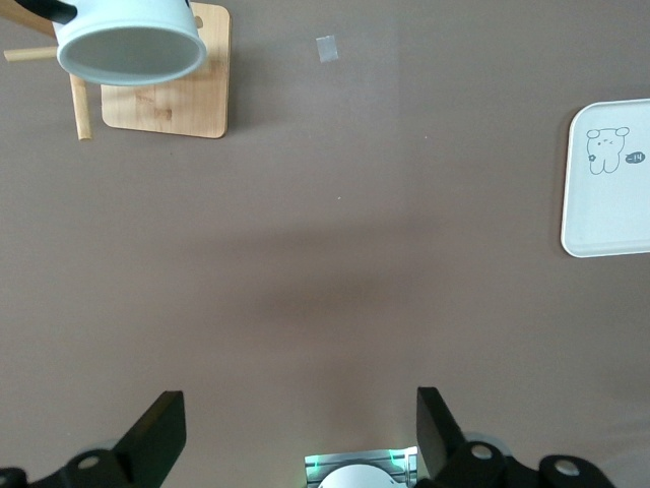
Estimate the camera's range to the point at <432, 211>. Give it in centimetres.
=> Depth: 56.8 centimetres.
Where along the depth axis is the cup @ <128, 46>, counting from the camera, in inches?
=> It's roughly 12.1 inches from the lens.
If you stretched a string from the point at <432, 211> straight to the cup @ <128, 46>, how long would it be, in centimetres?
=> Around 41.7 centimetres.
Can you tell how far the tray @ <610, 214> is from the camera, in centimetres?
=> Looks like 57.5 centimetres.
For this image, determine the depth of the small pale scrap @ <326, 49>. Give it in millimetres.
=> Looks like 508 millimetres.
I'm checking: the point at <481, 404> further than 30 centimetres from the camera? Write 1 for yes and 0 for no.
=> 1
